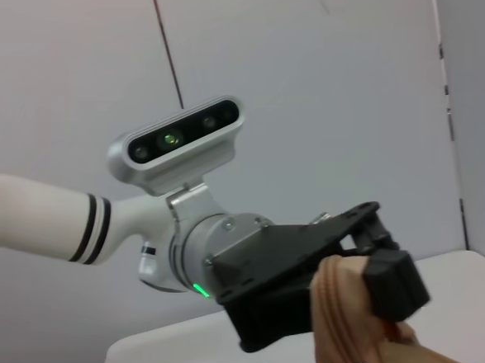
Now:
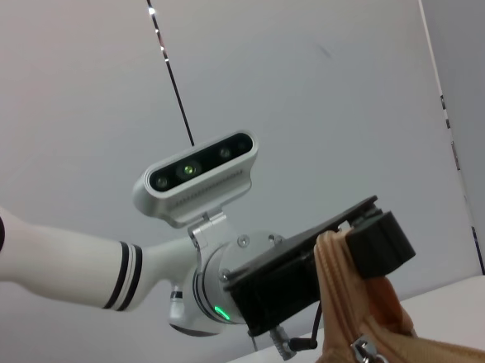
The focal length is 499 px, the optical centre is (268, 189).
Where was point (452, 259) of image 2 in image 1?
[437, 230]
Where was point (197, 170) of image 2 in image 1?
[178, 140]
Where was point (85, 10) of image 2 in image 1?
out of view
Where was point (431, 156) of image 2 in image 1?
[427, 125]
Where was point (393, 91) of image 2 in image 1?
[394, 54]
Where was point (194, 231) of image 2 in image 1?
[173, 201]
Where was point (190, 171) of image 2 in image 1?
[171, 141]
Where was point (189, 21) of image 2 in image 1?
out of view
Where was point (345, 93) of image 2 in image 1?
[344, 54]
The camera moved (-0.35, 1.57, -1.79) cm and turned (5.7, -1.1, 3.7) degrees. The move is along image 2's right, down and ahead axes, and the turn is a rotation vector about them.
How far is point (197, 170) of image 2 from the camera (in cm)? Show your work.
Match in image 1: (178, 140)
Lens distortion: small
Corrected for the turn = (178, 140) rotated by (-5.7, 1.1, -3.7) degrees = (187, 195)
Disparity in y = 195 - 170 = 25 px
Pixels from centre = 195 - 189 = 6 px
Depth = (focal length * move down - pixels from centre * move ahead) / disparity = (499 * 1.57 - 6 * (-1.79)) / 25 = (783.43 - (-10.74)) / 25 = 794.17 / 25 = 31.8 cm
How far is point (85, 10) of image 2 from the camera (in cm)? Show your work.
Match in image 1: out of view, so can't triangulate
Depth: about 72.2 cm
